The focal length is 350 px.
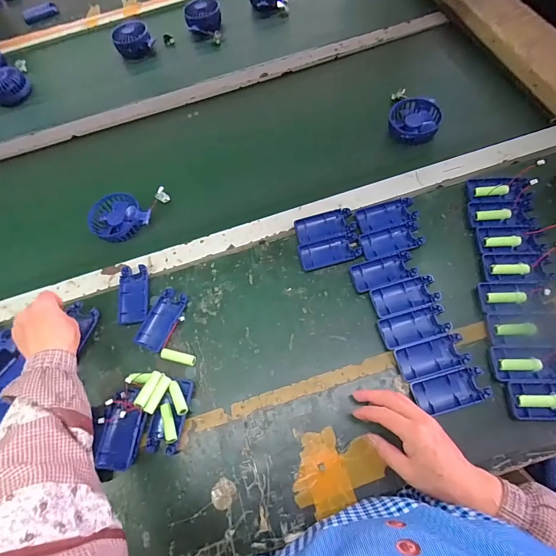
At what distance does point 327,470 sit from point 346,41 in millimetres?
825

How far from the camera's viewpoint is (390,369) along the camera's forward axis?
0.482m

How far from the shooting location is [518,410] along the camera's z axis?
43.9 cm

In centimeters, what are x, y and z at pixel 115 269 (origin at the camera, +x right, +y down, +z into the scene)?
(-26.9, -1.4, 58.2)

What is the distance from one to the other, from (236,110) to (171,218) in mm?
327

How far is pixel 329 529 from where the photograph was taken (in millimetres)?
316

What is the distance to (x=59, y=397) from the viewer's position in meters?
0.379

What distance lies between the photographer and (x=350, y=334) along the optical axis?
50.8cm

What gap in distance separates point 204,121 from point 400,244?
49.5 cm

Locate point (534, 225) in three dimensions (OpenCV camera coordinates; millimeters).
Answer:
(381, -78, 524)

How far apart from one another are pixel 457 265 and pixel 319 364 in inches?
10.76

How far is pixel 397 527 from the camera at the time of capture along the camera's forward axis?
29.0 centimetres

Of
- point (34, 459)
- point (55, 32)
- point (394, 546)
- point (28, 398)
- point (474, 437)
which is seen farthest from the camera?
point (55, 32)

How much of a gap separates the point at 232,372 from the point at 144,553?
0.234 m

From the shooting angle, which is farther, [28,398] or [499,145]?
[499,145]

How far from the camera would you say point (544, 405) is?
434 millimetres

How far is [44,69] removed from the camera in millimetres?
848

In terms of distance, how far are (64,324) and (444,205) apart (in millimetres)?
585

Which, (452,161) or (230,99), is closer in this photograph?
(452,161)

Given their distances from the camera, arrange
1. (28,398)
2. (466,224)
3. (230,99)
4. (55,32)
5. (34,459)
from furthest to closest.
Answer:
(55,32)
(230,99)
(466,224)
(28,398)
(34,459)

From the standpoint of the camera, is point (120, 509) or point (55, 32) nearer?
point (120, 509)

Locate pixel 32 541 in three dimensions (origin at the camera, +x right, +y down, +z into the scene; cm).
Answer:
(-19.2, 20.6, 27.6)

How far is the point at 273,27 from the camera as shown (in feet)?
2.818
